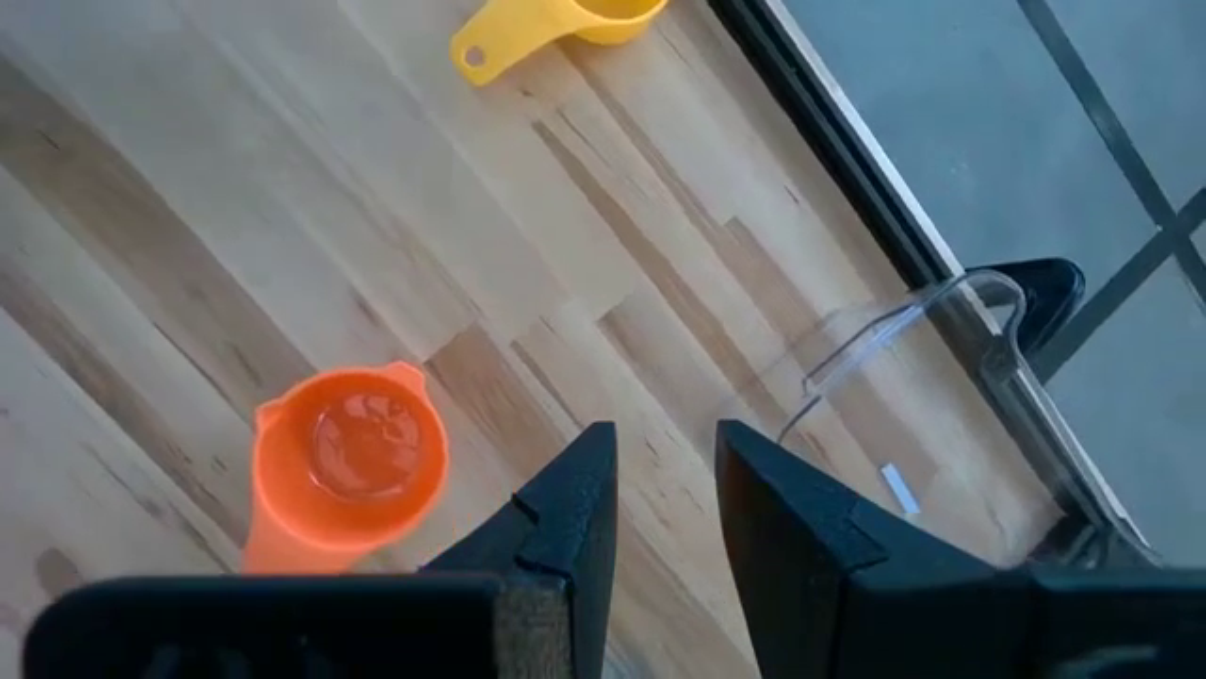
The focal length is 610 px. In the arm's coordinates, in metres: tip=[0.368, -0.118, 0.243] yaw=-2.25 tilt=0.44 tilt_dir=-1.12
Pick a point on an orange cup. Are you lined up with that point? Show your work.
Orange cup: at (349, 455)
Spot straight below the gripper: (547, 389)
Error right in the picture ≈ -0.108 m
Error up in the picture ≈ -0.035 m
Picture right, in the arm's axes = (cos(yaw), sin(yaw)) = (cos(-2.25), sin(-2.25)) = (-0.628, -0.778)
Picture up, in the arm's axes = (-sin(yaw), cos(yaw)) = (0.778, -0.628)
Move = error right × picture right + error up × picture up = -0.108 × (-0.628, -0.778) + (-0.035) × (0.778, -0.628) = (0.041, 0.106) m
Goal = tip + move = (0.368, -0.118) + (0.041, 0.106) = (0.409, -0.012) m
Distance to move = √(0.041² + 0.106²) = 0.114 m
Lined up (within 0.02 m)? 0.114 ≥ 0.02, so no
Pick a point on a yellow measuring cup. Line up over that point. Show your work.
Yellow measuring cup: at (513, 27)
Spot straight below the gripper: (547, 389)
Error right in the picture ≈ -0.024 m
Error up in the picture ≈ 0.192 m
Picture right, in the arm's axes = (cos(yaw), sin(yaw)) = (cos(-2.25), sin(-2.25)) = (-0.628, -0.778)
Picture up, in the arm's axes = (-sin(yaw), cos(yaw)) = (0.778, -0.628)
Move = error right × picture right + error up × picture up = -0.024 × (-0.628, -0.778) + 0.192 × (0.778, -0.628) = (0.164, -0.102) m
Goal = tip + move = (0.368, -0.118) + (0.164, -0.102) = (0.532, -0.220) m
Distance to move = √(0.164² + (-0.102)²) = 0.193 m
Lined up before moving (within 0.02 m)? 0.193 ≥ 0.02, so no
